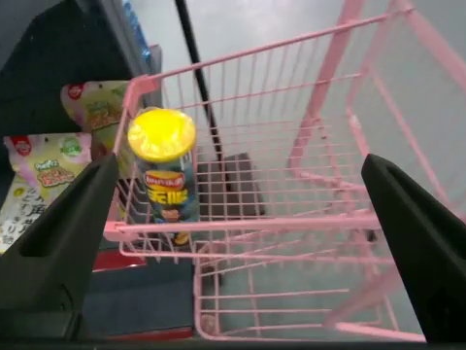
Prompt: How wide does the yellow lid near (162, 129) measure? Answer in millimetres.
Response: 68 mm

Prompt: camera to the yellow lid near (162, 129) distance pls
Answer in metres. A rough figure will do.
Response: 0.32 m

